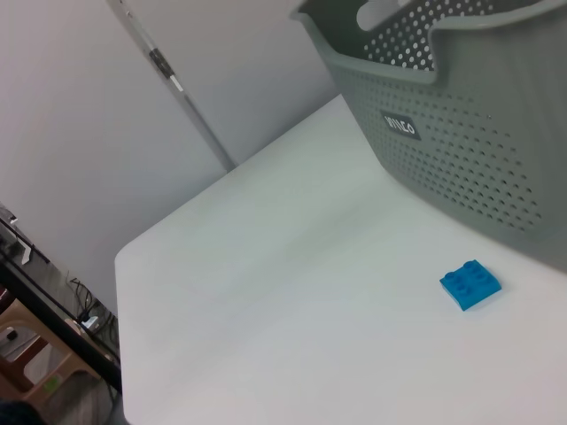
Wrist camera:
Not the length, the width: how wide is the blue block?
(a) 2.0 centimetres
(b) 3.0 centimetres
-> b
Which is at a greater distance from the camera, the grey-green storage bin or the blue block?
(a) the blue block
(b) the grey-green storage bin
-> a
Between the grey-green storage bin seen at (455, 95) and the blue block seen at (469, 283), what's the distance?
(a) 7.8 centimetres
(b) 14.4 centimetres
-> b
